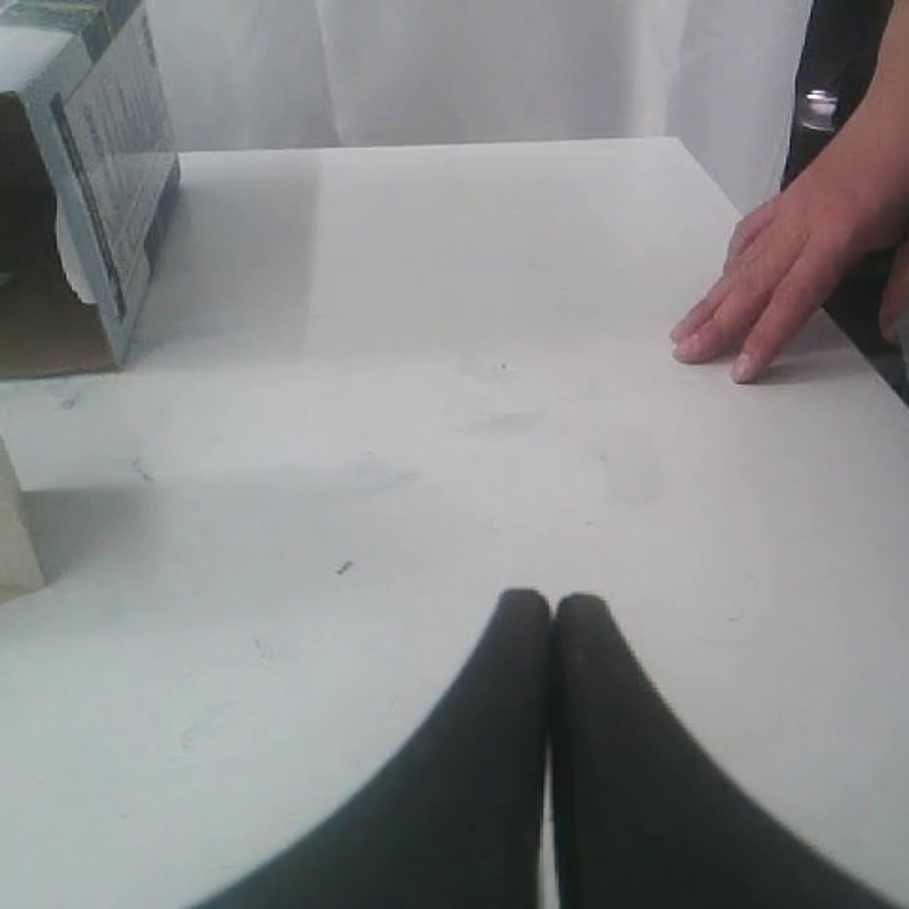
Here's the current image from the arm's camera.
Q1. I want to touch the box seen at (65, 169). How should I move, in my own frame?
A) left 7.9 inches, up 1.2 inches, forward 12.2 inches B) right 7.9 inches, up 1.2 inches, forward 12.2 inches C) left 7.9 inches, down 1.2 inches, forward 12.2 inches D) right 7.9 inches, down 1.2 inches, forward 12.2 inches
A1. A)

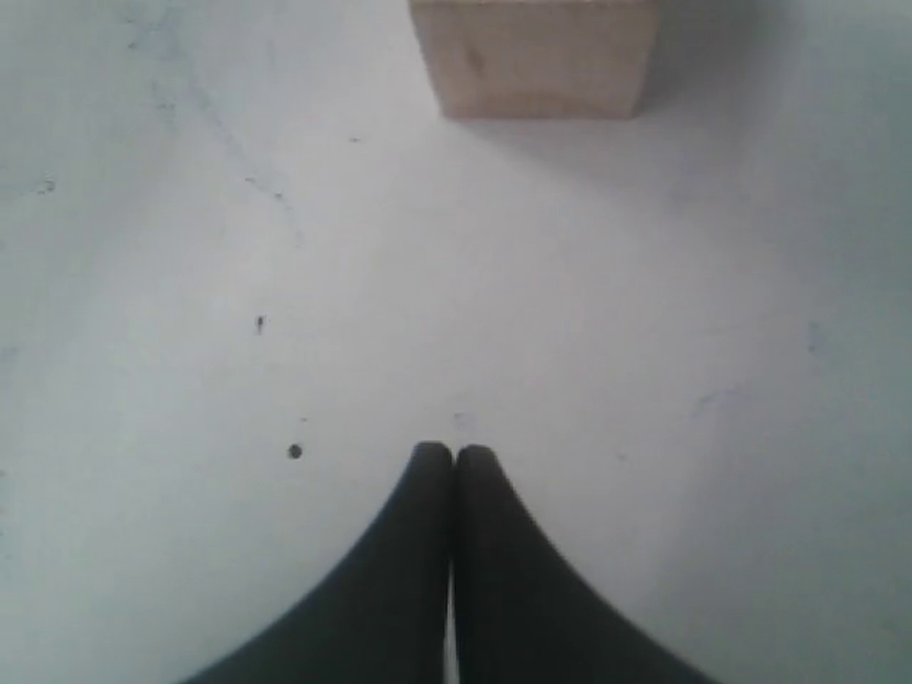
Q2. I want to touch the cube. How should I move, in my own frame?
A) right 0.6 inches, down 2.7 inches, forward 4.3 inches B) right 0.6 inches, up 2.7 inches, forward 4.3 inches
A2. B)

